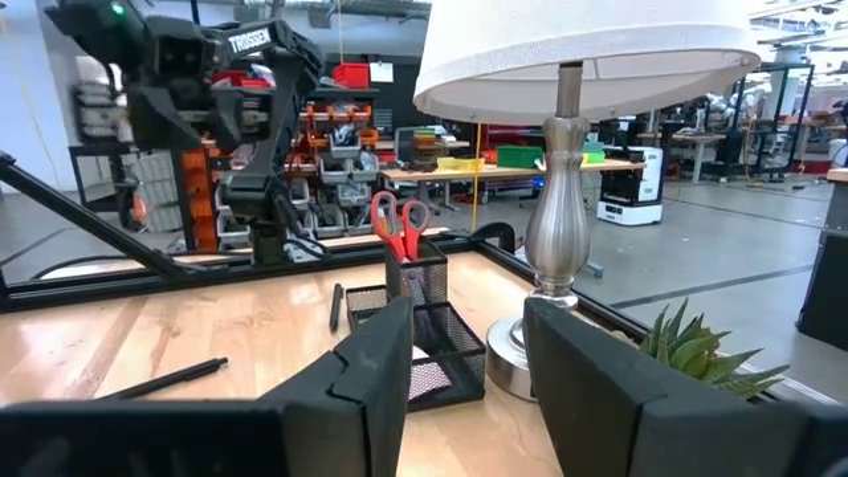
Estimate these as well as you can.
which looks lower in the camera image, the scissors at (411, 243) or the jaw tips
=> The jaw tips are lower in the camera image.
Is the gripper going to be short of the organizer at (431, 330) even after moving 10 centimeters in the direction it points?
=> Yes
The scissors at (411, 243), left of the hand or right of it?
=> My answer: left.
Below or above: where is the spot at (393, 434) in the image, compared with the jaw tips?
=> The spot at (393, 434) appears below the jaw tips in the image.
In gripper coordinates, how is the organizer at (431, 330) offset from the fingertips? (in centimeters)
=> It's 0.5 centimeters to the left, 20.4 centimeters down and 31.2 centimeters forward in the gripper's frame.
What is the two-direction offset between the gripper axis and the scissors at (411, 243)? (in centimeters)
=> To line the gripper up with the scissors at (411, 243) in its own frame, it should move 2.9 centimeters to the left and 13.0 centimeters down.
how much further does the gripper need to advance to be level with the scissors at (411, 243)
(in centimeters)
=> Roughly 38.9 centimeters.
